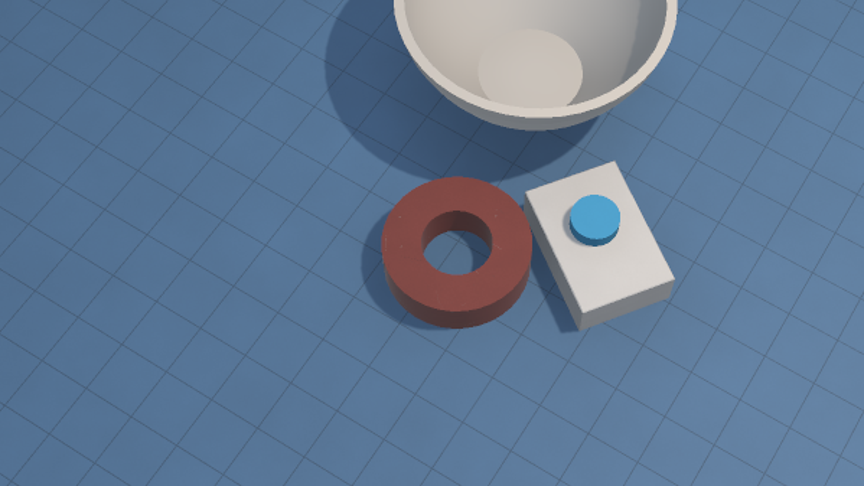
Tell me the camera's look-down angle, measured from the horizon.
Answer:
around 63°
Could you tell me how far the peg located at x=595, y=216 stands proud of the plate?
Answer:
around 7 mm
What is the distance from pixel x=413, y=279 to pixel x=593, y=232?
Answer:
around 82 mm
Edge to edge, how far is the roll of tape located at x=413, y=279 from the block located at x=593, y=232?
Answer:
around 4 mm
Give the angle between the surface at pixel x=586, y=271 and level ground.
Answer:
around 0°
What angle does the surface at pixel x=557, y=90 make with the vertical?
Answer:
around 90°
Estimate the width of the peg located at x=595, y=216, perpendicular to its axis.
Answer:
around 22 mm
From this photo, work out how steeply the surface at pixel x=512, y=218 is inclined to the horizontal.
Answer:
around 0°
